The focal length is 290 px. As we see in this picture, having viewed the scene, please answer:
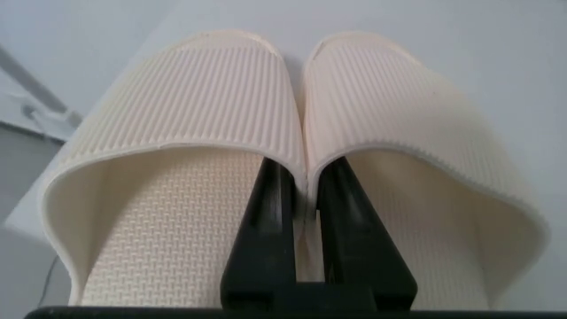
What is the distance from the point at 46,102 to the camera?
0.48 metres

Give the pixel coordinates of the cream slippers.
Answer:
[204, 115]
